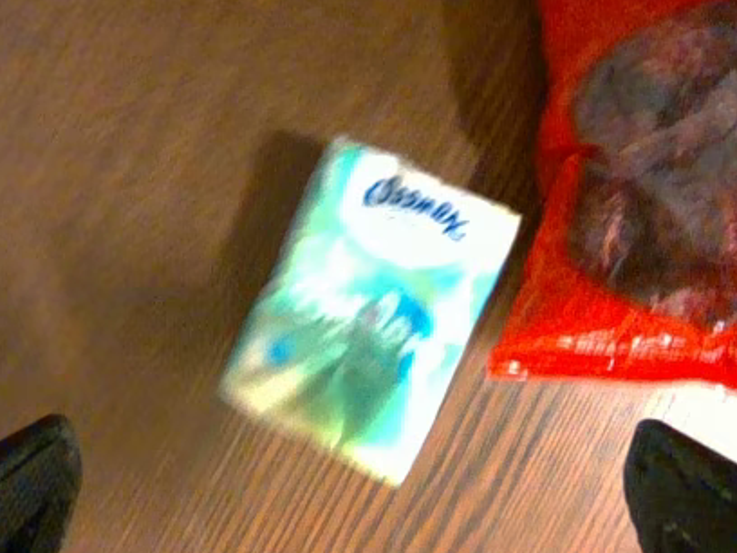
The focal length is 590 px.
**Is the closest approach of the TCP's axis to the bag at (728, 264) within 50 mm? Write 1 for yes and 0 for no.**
0

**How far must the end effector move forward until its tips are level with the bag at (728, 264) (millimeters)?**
46 mm.

